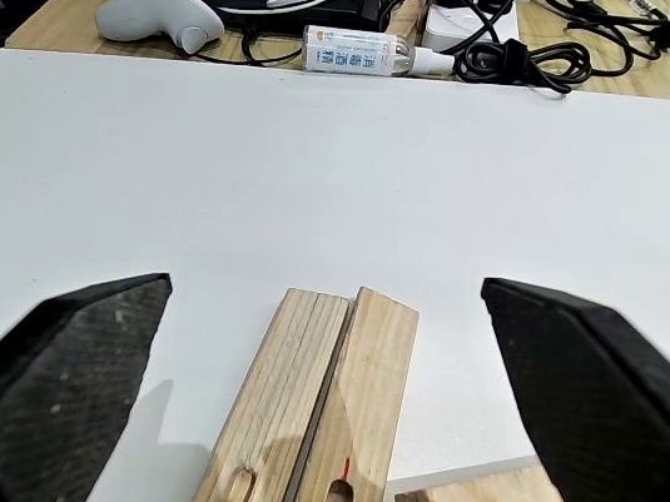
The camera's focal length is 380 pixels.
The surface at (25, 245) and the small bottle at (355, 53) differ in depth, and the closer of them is the surface at (25, 245).
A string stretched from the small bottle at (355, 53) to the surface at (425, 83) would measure 7.1 cm.
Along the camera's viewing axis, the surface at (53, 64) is 37.2 cm out.
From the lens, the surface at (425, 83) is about 36.9 cm away.
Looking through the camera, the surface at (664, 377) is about 5.3 cm away.
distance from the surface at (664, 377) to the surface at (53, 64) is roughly 49.2 cm
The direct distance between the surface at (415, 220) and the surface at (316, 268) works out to 8.1 cm.
